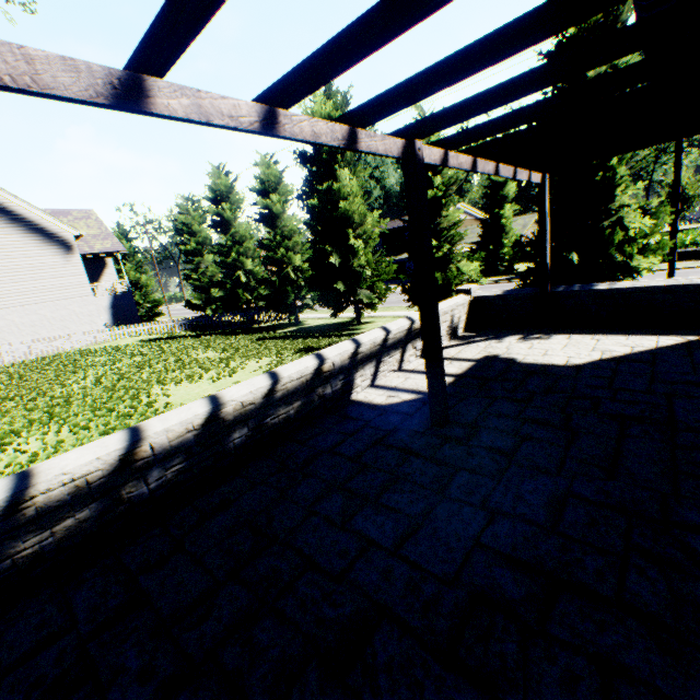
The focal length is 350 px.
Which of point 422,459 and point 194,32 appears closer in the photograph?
point 194,32

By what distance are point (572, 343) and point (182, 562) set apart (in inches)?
258

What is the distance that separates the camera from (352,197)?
1722cm

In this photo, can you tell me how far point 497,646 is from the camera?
1804 millimetres

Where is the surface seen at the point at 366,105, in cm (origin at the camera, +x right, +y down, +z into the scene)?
(13, -191, 273)

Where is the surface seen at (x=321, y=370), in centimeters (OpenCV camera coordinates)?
(-41, 28, 491)

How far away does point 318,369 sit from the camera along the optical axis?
4875mm

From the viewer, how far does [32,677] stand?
6.66 ft

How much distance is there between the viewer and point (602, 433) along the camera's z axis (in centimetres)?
346

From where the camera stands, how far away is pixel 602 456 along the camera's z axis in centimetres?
312

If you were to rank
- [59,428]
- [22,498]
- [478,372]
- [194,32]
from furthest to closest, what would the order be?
[59,428], [478,372], [22,498], [194,32]

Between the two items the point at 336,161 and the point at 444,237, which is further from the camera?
the point at 336,161

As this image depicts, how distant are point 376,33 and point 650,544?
3.35 m

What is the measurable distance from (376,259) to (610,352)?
14.3m

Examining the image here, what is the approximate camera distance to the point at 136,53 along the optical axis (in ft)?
5.70

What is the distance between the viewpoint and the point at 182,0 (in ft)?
4.62

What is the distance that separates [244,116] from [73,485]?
311cm

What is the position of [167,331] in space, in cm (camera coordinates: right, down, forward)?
(-1105, -109, 2123)

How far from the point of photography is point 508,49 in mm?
2051

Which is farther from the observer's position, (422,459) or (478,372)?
(478,372)

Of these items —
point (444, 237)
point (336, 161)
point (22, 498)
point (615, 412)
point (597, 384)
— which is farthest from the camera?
point (336, 161)

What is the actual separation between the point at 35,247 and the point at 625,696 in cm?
2524

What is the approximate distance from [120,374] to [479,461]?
10821 mm
